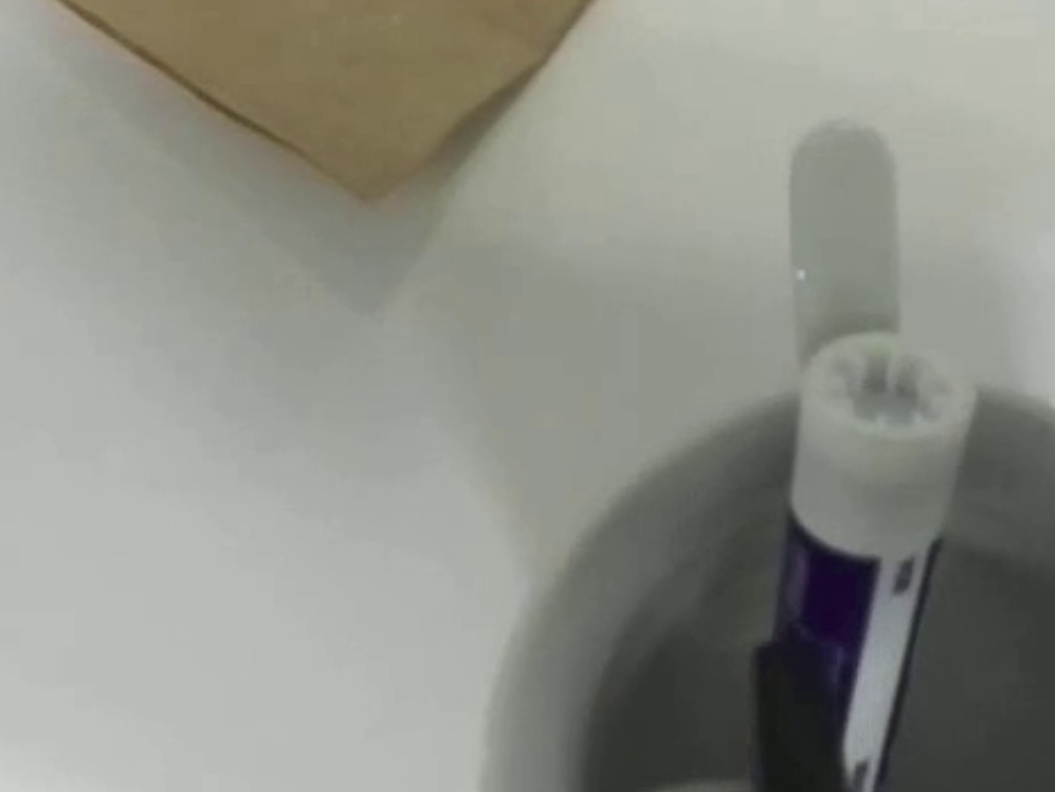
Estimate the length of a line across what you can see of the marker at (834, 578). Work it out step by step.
True span ~ 1.6 cm
Endpoints: (784, 566), (925, 601)
Apparent span = sqrt((925 - 784)**2 + (601 - 566)**2) = 145 px
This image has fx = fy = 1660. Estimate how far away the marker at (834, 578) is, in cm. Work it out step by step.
Distance from the camera = focal length * true span / apparent span = 1660 * 1.6 / 145 = 18.3 cm
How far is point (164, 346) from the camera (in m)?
0.290
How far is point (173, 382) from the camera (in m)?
0.289
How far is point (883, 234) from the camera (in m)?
0.292
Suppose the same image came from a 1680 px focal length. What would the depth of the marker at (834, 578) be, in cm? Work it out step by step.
Distance from the camera = focal length * true span / apparent span = 1680 * 1.6 / 145 = 18.5 cm
